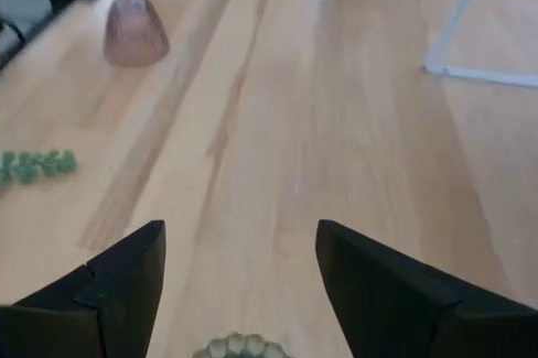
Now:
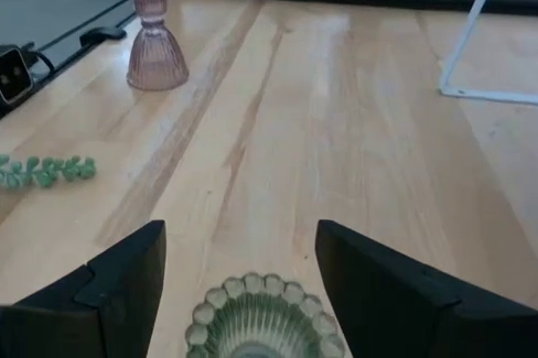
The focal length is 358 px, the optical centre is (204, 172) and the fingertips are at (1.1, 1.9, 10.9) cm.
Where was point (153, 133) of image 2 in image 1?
[134, 118]
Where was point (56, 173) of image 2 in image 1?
[35, 168]
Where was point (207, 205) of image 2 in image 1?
[190, 202]
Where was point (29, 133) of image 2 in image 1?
[1, 119]
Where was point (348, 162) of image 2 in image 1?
[330, 152]
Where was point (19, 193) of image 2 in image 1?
out of view
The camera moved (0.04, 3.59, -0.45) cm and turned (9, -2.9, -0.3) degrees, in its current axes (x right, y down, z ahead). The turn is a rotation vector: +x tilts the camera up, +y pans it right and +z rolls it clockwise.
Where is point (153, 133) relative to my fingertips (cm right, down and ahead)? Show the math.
Match in image 1: (134, 118)
Lens distortion: small
With the camera's turn undone = (134, 118) rotated by (-9, 2.9, 0.3) degrees = (153, 175)
Shift in y = 175 - 133 = 42 px
Pixels from centre = 175 - 172 = 3 px
Depth = (focal length · move down - pixels from centre · move ahead) / shift = (358 · 3.59 - 3 · (-0.45)) / 42 = (1285.22 - (-1.35)) / 42 = 1286.57 / 42 = 30.6 cm
Right of the camera = (x - centre x) · depth / focal length = (153 - 204) · 30.6 / 358 = -4.4 cm
Down from the camera = (y - centre y) · depth / focal length = (133 - 172) · 30.6 / 358 = -3.3 cm
From the fingertips = (right, down, depth) - fingertips = (-4.4, -3.3, 30.6) - (1.1, 1.9, 10.9) = (-5.5, -5.2, 19.7) cm
Between the fingers? no
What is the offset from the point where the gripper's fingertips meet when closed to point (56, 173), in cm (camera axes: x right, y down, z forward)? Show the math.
Match in image 1: (35, 168)
Lens distortion: small
With the camera's turn undone = (35, 168) rotated by (-9, 2.9, 0.3) degrees = (55, 223)
Shift in y = 223 - 173 = 50 px
Pixels from centre = 223 - 172 = 51 px
Depth = (focal length · move down - pixels from centre · move ahead) / shift = (358 · 3.59 - 51 · (-0.45)) / 50 = (1285.22 - (-22.95)) / 50 = 1308.17 / 50 = 26.2 cm
Right of the camera = (x - centre x) · depth / focal length = (56 - 204) · 26.2 / 358 = -10.8 cm
Down from the camera = (y - centre y) · depth / focal length = (173 - 172) · 26.2 / 358 = 0.1 cm
From the fingertips = (right, down, depth) - fingertips = (-10.8, 0.1, 26.2) - (1.1, 1.9, 10.9) = (-11.9, -1.8, 15.3) cm
Between the fingers? no
